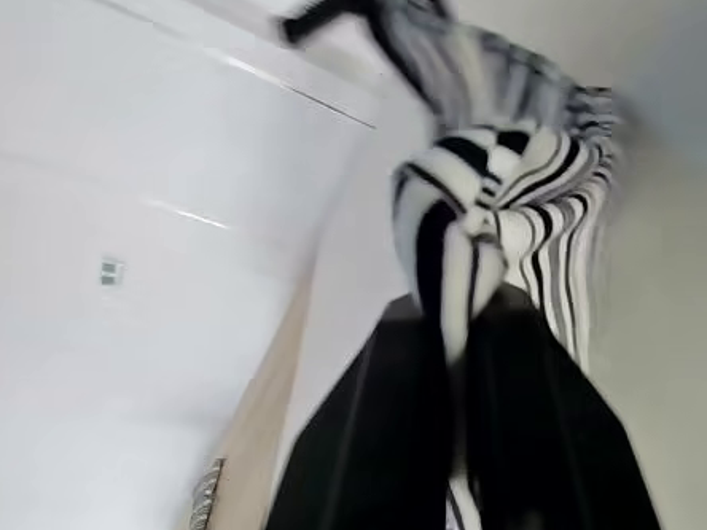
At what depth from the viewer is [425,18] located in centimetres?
14.0

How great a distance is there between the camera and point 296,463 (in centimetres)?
6.1

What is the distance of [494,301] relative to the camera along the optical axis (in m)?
0.068

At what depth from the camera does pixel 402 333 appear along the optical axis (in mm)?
67

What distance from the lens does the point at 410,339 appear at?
0.217 feet

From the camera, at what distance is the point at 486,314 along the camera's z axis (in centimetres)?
6.7

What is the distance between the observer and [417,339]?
6.6 centimetres

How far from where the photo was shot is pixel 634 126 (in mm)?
230

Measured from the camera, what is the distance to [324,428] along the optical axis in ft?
0.203
